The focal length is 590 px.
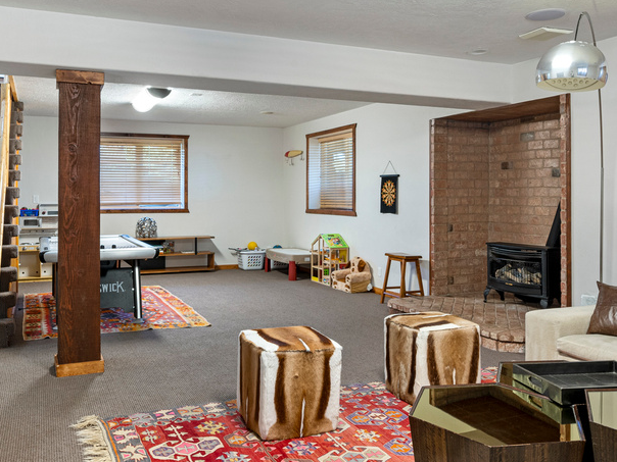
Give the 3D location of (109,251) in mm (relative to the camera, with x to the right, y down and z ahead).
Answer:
(-1767, 178, 5205)

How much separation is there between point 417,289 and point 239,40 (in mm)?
3909

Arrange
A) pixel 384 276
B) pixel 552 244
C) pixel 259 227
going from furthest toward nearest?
1. pixel 259 227
2. pixel 384 276
3. pixel 552 244

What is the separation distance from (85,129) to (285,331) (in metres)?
1.96

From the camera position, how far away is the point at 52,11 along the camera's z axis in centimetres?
371

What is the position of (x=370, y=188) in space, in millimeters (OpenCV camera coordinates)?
(816, -581, 7951)

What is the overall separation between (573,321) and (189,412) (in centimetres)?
242

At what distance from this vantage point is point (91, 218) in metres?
3.99

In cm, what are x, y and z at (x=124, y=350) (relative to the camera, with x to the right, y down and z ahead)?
(-145, 93, 467)

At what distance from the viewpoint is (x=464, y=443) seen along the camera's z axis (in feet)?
6.61

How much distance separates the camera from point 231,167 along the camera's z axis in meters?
9.97

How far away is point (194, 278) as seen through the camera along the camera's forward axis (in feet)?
28.4

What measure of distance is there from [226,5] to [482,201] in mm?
4389

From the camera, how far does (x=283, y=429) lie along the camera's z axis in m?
2.99

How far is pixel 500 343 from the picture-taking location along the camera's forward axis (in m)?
4.87

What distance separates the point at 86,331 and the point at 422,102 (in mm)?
3361

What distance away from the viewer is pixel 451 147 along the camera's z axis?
22.2 feet

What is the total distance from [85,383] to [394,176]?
15.2ft

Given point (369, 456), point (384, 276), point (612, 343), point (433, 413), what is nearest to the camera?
point (433, 413)

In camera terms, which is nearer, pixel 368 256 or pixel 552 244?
pixel 552 244

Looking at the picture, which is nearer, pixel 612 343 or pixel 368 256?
pixel 612 343

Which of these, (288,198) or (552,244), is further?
(288,198)

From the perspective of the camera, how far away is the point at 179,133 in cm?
951
